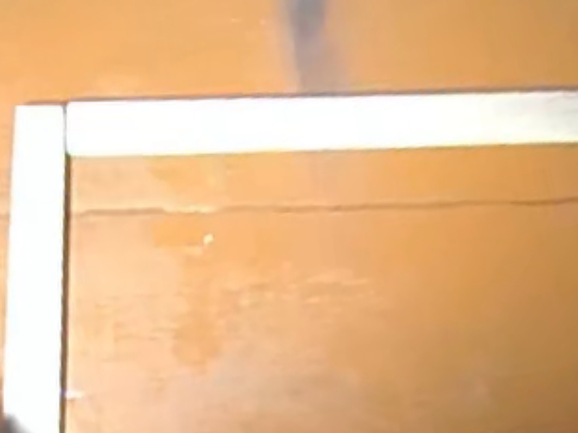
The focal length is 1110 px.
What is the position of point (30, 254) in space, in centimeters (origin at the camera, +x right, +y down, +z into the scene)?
(-13.4, 2.0, 57.3)

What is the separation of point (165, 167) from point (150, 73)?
5.3 centimetres

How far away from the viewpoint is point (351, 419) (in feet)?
1.860

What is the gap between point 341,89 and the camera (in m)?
0.593

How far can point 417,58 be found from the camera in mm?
598

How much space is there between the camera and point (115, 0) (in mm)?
604

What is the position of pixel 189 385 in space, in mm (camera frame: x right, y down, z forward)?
(-51, 86, 569)

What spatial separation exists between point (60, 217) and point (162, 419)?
11.7cm

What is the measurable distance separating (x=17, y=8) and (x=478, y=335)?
301 millimetres

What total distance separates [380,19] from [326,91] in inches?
1.98

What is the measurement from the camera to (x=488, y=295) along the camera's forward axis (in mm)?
577

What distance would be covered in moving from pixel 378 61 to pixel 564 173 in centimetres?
11.3

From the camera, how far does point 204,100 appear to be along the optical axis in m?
0.592

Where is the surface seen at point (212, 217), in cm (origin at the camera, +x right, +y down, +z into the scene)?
(-4.0, 0.0, 58.2)

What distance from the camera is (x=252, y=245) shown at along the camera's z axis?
58.1cm

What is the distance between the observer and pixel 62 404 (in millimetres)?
564

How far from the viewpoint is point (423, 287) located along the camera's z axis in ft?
1.896

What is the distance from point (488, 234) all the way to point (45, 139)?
23.6 cm
